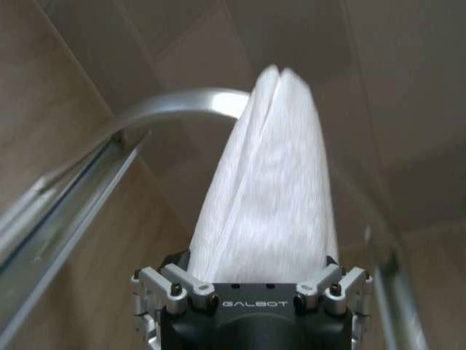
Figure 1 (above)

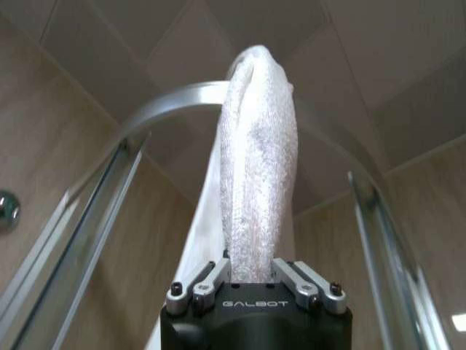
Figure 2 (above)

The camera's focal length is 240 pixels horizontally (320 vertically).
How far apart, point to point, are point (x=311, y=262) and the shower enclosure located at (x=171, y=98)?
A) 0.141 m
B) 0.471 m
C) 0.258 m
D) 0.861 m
D
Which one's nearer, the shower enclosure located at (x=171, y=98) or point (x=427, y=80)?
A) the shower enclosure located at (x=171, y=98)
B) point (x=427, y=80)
A
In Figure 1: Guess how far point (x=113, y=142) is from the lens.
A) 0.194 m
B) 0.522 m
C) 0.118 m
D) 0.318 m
B
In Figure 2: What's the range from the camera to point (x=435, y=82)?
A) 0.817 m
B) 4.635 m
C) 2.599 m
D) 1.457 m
A
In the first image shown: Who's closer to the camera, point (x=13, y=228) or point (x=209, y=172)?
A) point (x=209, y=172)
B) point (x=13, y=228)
B
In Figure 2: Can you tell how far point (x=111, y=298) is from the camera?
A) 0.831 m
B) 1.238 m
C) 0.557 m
A
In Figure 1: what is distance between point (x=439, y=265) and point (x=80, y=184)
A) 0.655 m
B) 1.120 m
B
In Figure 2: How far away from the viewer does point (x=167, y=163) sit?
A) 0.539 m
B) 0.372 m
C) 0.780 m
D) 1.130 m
D
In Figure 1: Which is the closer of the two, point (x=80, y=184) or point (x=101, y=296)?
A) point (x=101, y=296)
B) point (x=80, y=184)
B
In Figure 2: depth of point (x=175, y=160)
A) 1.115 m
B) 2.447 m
A
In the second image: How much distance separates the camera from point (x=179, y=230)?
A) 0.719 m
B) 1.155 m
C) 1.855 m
B
